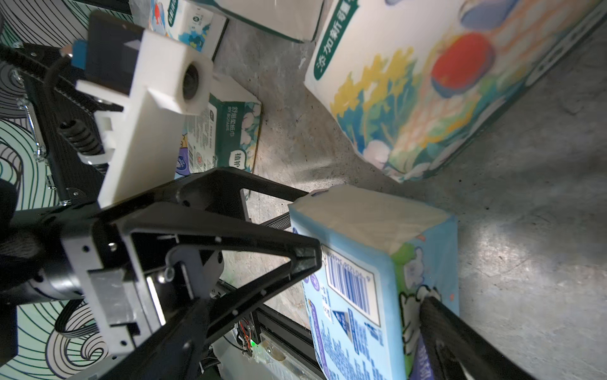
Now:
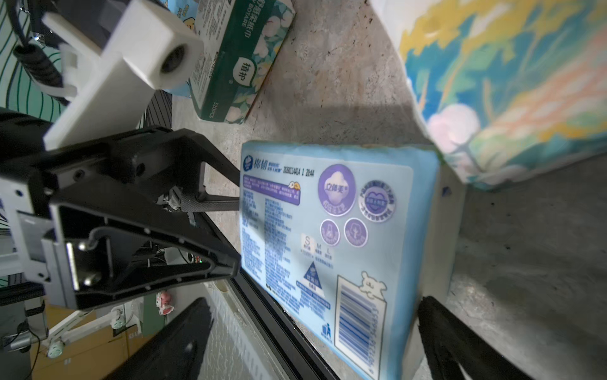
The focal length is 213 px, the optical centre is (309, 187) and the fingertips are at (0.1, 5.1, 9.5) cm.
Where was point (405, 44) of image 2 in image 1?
[333, 110]
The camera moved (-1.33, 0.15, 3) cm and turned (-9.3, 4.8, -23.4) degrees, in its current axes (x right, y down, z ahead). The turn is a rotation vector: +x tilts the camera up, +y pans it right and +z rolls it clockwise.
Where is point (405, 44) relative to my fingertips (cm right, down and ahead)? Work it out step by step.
Match in image 1: (333, 110)
Lens distortion: small
Corrected for the turn = (333, 110) rotated by (9.3, -4.8, 23.4) degrees = (354, 84)
Shift in x = 354 − 405 = -51 px
Pixels from centre = 354 − 309 = 45 px
Depth = (focal length × move right − pixels from centre × move ahead) / shift = (213 × (-1.33) − 45 × 3) / (-51) = (-283.29 − 135) / (-51) = -418.29 / (-51) = 8.2 cm
Right of the camera ≈ 3.7 cm
Down from the camera ≈ -5.1 cm
From the fingertips = (right, down, depth) − fingertips = (3.7, -5.1, 8.2) − (0.1, 5.1, 9.5) = (3.6, -10.2, -1.3) cm
Would the fingertips close on that exact spot? no
